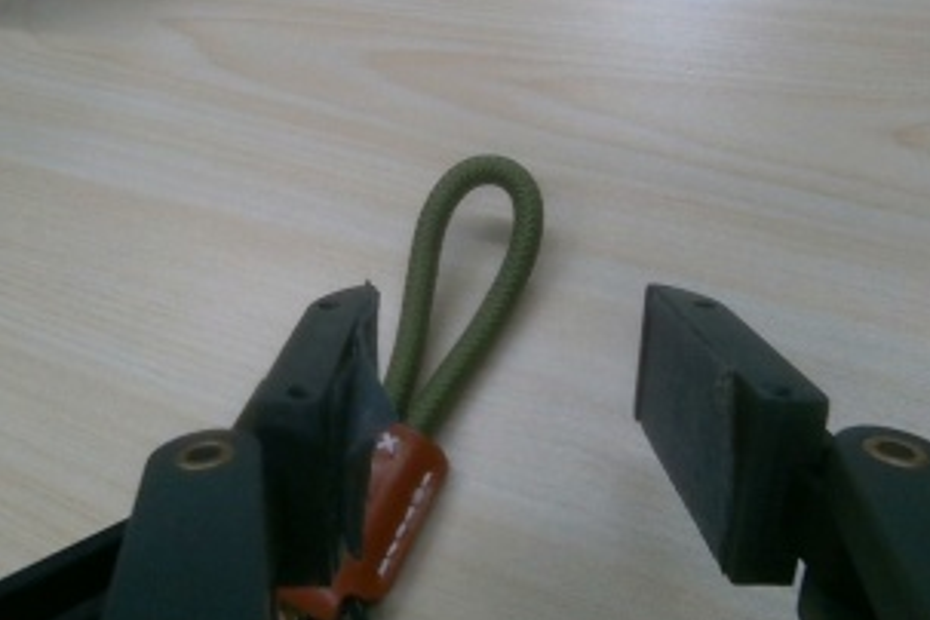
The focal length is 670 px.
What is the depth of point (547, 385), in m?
0.149
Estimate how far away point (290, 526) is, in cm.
7.3
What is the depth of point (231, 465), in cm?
6.5
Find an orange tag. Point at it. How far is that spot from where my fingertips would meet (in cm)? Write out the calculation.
Where the fingertips would meet: pixel (502, 330), depth ≈ 11.2 cm
Orange tag: pixel (409, 465), depth ≈ 13.6 cm
Forward = object depth − fingertip depth = 13.6 − 11.2 = 2.4 cm
Right of the fingertips ≈ -1.7 cm
Down from the fingertips ≈ 2.9 cm
Total distance = √(forward² + right² + down²) = √(2.4² + (-1.7)² + 2.9²) = 4.1 cm
